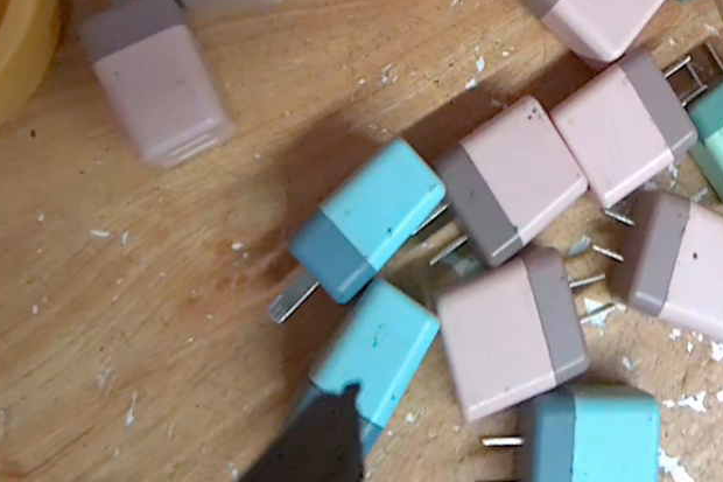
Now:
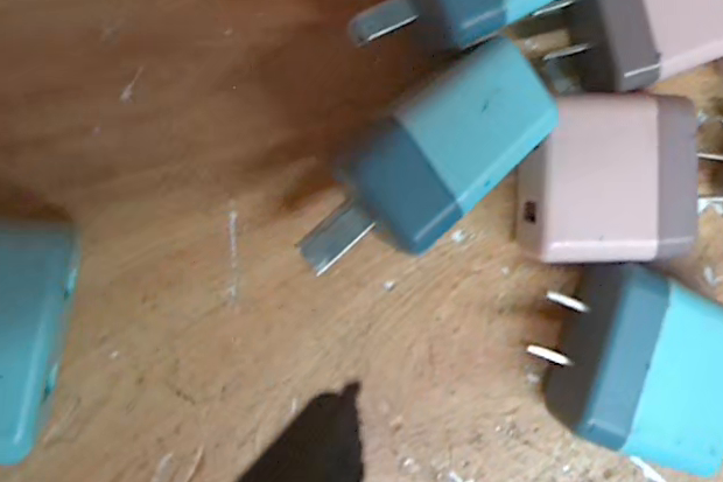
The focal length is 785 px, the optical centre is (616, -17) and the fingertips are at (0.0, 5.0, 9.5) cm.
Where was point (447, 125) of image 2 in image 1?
[350, 367]
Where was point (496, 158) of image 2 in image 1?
[396, 372]
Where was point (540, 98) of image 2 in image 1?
[417, 315]
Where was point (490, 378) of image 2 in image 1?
out of view
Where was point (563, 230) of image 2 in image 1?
[474, 395]
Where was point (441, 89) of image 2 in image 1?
[339, 342]
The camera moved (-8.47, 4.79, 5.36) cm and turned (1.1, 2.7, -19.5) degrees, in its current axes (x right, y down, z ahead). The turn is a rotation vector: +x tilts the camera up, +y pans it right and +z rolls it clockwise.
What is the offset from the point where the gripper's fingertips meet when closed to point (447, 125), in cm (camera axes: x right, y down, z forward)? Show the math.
In image 1: (350, 367)
Lens distortion: small
With the camera's turn undone = (350, 367) rotated by (-1.1, -2.7, 19.5) degrees = (186, 273)
Parallax in x = 186 - 447 = -261 px
Pixels from centre = 186 - 616 = -430 px
Depth = (focal length · move right - pixels from centre · move ahead) / parallax = (785 · (-8.47) - (-430) · 5.36) / (-261) = (-6648.95 - (-2304.8)) / (-261) = -4344.15 / (-261) = 16.6 cm
Right of the camera ≈ -3.6 cm
Down from the camera ≈ 2.8 cm
Offset = (right, down, depth) - fingertips = (-3.6, 2.8, 16.6) - (0.0, 5.0, 9.5) = (-3.6, -2.2, 7.1) cm
Between the fingers? no
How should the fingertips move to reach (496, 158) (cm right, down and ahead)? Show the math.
In image 1: (396, 372)
Lens distortion: small
With the camera's turn undone = (396, 372) rotated by (-1.1, -2.7, 19.5) degrees = (230, 293)
Parallax in x = 230 - 496 = -266 px
Pixels from centre = 230 - 616 = -386 px
Depth = (focal length · move right - pixels from centre · move ahead) / parallax = (785 · (-8.47) - (-386) · 5.36) / (-266) = (-6648.95 - (-2068.96)) / (-266) = -4579.99 / (-266) = 17.2 cm
Right of the camera ≈ -2.6 cm
Down from the camera ≈ 3.6 cm
Offset = (right, down, depth) - fingertips = (-2.6, 3.6, 17.2) - (0.0, 5.0, 9.5) = (-2.6, -1.4, 7.7) cm
Between the fingers? no
